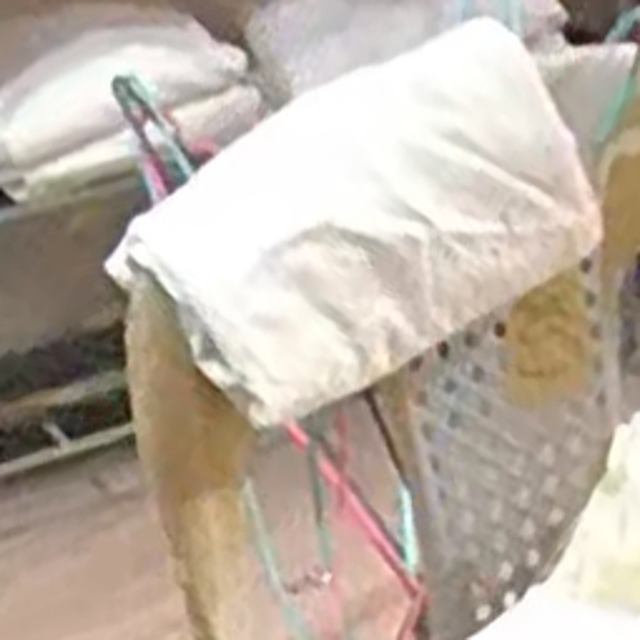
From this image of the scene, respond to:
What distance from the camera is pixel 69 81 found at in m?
1.782

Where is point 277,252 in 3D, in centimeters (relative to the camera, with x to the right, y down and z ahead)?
(-1.6, -2.5, 62.1)

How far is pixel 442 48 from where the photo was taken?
0.679 m

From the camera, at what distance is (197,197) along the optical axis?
24.47 inches

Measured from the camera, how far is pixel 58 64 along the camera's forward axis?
5.907ft

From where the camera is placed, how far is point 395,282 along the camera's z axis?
644mm

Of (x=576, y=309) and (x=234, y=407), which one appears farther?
(x=576, y=309)

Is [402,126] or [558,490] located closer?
[402,126]

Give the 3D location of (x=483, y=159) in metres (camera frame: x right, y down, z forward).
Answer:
(0.066, -0.065, 0.671)

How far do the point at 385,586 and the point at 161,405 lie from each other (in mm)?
266

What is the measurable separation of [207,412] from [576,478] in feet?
0.748

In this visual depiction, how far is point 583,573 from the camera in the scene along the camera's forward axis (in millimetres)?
662

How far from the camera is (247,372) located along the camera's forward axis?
23.88 inches

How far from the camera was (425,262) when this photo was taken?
2.143ft

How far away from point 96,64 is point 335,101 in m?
1.191

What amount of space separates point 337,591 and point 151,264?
30.8cm

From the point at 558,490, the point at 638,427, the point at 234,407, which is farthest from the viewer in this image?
the point at 558,490

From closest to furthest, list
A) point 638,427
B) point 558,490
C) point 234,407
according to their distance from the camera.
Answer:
point 234,407 < point 638,427 < point 558,490

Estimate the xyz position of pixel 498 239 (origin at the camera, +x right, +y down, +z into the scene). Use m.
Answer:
(0.072, -0.032, 0.666)

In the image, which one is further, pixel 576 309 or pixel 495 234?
pixel 576 309

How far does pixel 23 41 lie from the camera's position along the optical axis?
5.908 ft

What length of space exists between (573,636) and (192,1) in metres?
1.342

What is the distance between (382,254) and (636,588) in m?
0.172
